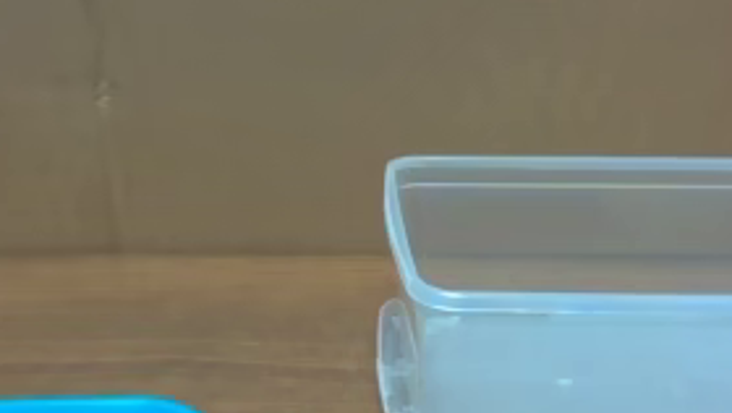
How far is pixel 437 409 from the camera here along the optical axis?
37.5 centimetres

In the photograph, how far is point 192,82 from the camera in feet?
1.935

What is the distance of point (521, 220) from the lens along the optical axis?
0.511m

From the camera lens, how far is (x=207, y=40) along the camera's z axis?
1.900ft

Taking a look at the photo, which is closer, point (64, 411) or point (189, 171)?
point (64, 411)

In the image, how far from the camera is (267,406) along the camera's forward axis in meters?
0.447

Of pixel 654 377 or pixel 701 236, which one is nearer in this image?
pixel 654 377

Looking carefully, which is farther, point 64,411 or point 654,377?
point 64,411

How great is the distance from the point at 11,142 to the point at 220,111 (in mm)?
153

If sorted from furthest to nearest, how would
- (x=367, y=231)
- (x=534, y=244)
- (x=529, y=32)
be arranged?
(x=367, y=231) → (x=529, y=32) → (x=534, y=244)

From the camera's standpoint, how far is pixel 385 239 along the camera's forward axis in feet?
2.090

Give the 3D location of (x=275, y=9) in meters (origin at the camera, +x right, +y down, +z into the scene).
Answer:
(-0.060, -0.130, 0.573)

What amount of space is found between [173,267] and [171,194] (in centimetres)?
5.4

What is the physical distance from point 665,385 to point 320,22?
33.2cm

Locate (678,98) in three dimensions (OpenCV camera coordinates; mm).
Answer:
(216, -74, 604)

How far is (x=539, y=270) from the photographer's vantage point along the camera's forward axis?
526mm

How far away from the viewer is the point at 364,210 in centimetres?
62.9

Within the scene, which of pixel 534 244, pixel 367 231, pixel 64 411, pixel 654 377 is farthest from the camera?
pixel 367 231

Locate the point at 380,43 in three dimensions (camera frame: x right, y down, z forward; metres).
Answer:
(0.009, -0.109, 0.583)

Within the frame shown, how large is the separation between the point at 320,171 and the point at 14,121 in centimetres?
21.9

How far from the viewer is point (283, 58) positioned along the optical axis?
585mm

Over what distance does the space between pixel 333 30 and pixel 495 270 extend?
0.195 m

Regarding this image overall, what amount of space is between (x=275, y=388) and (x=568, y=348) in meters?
0.180
